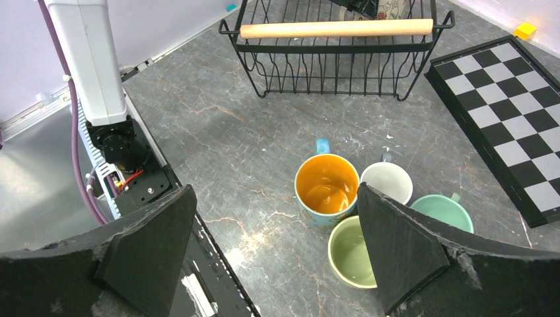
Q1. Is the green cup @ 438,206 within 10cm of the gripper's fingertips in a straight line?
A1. nope

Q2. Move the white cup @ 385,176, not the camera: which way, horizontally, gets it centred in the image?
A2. left

